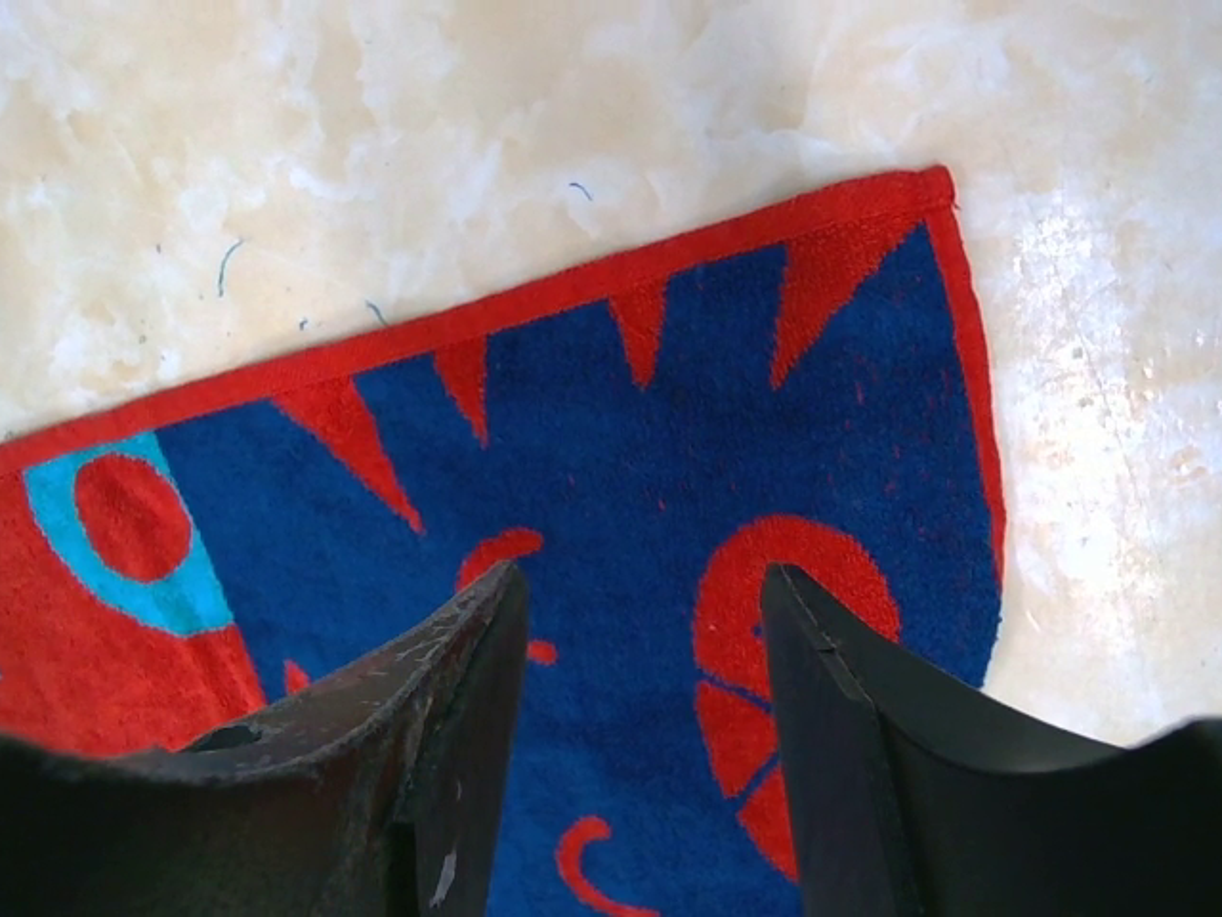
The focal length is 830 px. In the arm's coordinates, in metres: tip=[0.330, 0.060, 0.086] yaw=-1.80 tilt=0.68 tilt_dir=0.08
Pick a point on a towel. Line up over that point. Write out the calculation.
Towel: pixel (690, 415)
Spot straight below the gripper: (718, 485)
Offset right in the image: about -0.008 m
Offset up in the image: about 0.018 m
Image right, in the arm's axes = (cos(yaw), sin(yaw)) = (cos(-1.80), sin(-1.80)) = (-0.227, -0.974)
Image up, in the arm's axes = (-sin(yaw), cos(yaw)) = (0.974, -0.227)
Move = offset right * image right + offset up * image up = -0.008 * (-0.227, -0.974) + 0.018 * (0.974, -0.227) = (0.019, 0.004) m
New position = tip + move = (0.330, 0.060) + (0.019, 0.004) = (0.349, 0.064) m
Distance to move = sqrt(0.019^2 + 0.004^2) = 0.019 m
Lined up already (within 0.02 m)? 0.019 < 0.02, so yes
